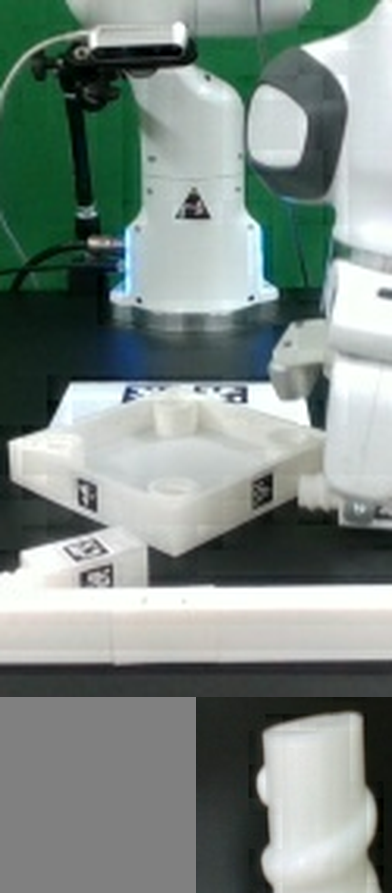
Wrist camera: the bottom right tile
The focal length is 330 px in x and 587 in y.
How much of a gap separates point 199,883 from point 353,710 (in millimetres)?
57

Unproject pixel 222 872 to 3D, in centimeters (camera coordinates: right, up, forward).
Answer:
(-2.3, -1.4, 10.5)

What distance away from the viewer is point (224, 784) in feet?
0.338

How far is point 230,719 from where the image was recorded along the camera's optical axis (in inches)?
3.99

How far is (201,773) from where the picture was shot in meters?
0.103

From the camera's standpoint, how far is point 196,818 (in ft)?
0.340

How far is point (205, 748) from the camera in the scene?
4.03 inches

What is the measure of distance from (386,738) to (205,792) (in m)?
0.056

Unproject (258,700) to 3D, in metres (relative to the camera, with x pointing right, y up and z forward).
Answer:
(-0.011, 0.016, 0.101)

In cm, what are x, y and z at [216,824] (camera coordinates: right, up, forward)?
(-2.4, -0.5, 10.4)

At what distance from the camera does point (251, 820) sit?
0.341ft

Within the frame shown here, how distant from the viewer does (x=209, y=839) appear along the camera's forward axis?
0.342ft

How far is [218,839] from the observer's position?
10.4 cm

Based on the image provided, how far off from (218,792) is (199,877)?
0.054 ft

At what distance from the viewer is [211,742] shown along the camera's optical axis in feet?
0.335
